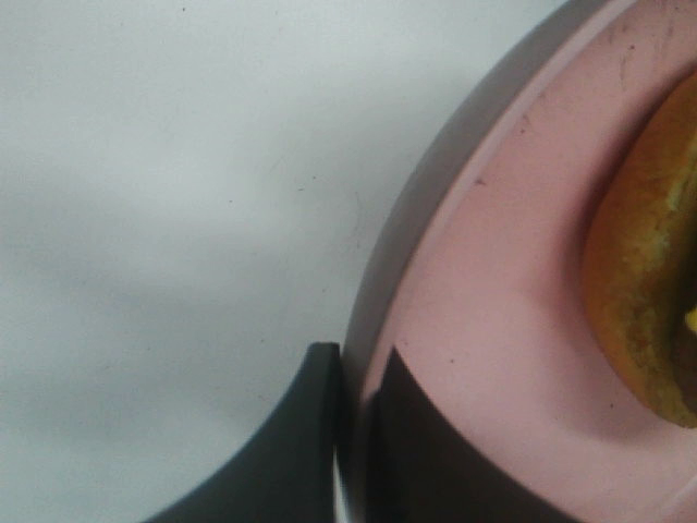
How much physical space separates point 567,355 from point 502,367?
0.063 feet

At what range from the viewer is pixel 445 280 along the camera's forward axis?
0.109 metres

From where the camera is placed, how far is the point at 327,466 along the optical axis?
0.076 meters

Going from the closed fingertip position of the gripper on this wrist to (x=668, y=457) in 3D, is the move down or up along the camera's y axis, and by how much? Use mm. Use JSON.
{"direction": "down", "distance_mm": 28}

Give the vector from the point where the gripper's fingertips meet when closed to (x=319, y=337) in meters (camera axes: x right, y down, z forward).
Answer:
(-0.014, 0.016, 0.147)

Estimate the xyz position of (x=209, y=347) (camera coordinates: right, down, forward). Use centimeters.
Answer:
(-6.2, 4.8, 24.4)

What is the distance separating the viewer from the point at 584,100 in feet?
0.353

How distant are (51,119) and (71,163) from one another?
0.65 inches

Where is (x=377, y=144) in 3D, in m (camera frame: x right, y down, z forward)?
(0.013, -0.043, 0.245)

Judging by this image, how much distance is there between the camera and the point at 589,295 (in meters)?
0.125

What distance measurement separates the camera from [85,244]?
0.689 ft

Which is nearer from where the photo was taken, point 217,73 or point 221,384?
point 217,73

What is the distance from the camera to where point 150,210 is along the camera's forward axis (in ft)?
0.707

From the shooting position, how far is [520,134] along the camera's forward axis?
104mm

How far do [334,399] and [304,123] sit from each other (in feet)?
0.508

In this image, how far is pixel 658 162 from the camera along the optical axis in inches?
4.49

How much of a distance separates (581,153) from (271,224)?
0.148m

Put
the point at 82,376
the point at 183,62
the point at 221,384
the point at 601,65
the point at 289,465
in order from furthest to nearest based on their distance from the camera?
the point at 221,384, the point at 82,376, the point at 183,62, the point at 601,65, the point at 289,465

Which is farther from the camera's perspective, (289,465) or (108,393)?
(108,393)

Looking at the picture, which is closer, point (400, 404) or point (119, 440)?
point (400, 404)

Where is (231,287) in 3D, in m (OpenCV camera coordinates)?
(-0.051, 0.021, 0.239)

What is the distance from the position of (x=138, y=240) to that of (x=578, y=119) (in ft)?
0.559

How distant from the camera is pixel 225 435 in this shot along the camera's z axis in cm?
26.3

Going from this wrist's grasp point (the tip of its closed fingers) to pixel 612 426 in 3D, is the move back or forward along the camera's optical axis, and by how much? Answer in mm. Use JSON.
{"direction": "forward", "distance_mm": 21}

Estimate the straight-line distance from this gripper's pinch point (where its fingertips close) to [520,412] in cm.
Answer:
4.3

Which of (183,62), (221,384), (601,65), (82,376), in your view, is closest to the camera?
(601,65)

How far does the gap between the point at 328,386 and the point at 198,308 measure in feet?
0.507
